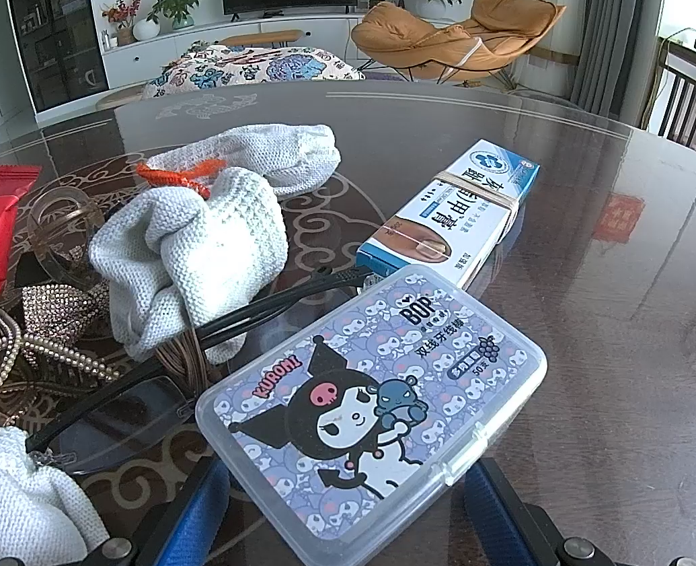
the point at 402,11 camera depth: 65.2 in
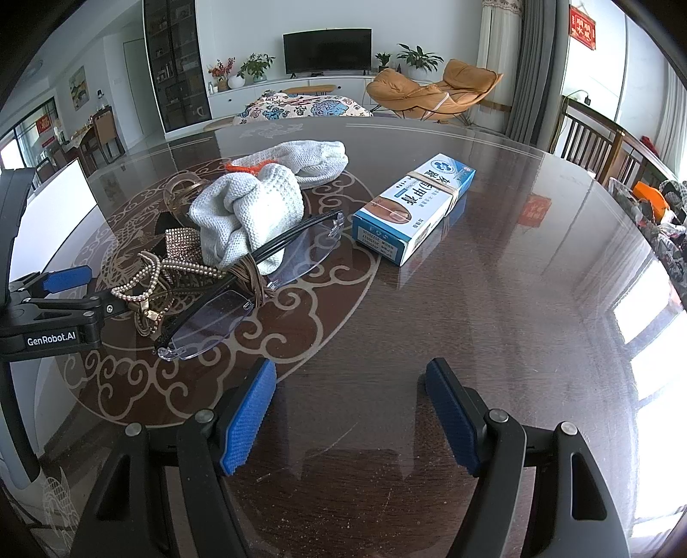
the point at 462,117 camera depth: 72.3 in
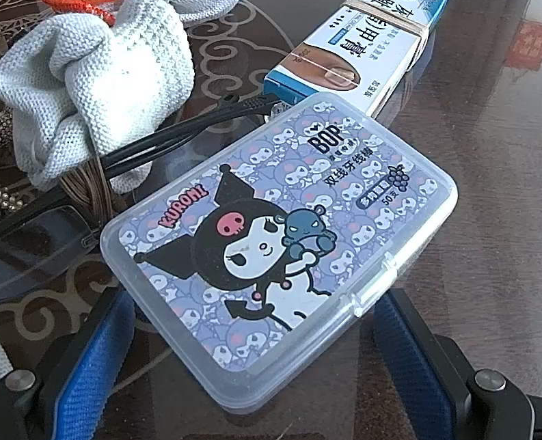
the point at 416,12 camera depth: 7.3 in
